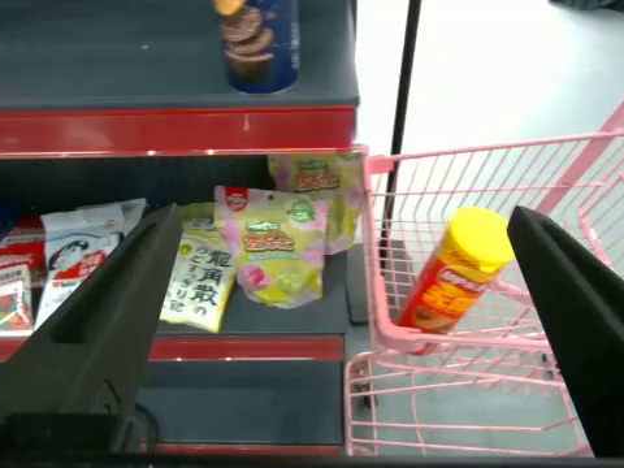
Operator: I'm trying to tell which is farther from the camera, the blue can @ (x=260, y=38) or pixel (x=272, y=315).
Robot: pixel (x=272, y=315)
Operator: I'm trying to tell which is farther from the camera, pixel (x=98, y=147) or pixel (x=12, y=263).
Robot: pixel (x=12, y=263)
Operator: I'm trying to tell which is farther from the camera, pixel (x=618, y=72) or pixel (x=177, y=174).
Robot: pixel (x=618, y=72)
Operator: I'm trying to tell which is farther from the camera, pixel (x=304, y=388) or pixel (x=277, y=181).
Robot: pixel (x=304, y=388)
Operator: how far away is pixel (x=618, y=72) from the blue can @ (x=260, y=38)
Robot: 274.7 cm
